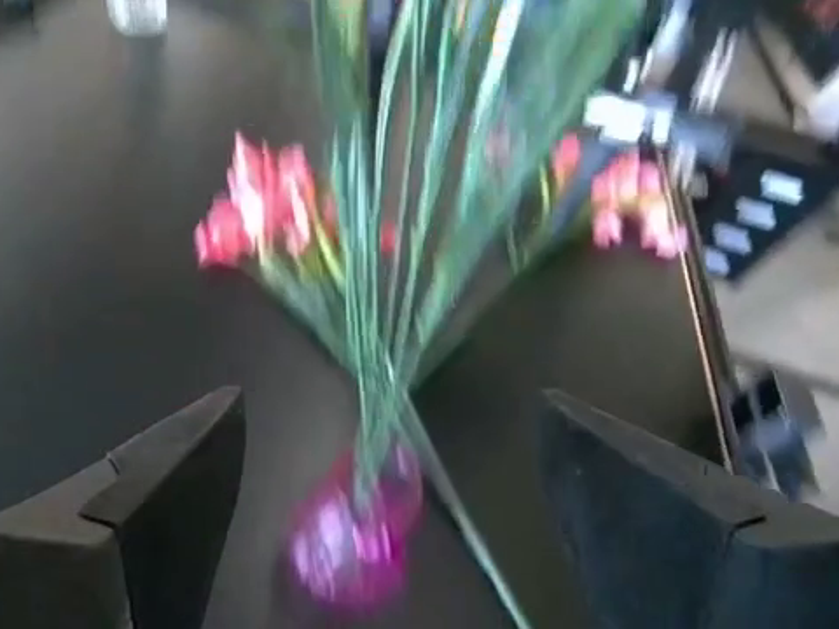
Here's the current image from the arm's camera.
Vertical end effector aim correction toward the purple vase near (x=341, y=565) (wrist cam): Down.
the purple vase near (x=341, y=565) horizontal offset from tool tip: Left 1 cm.
distance camera to the purple vase near (x=341, y=565): 30 cm.
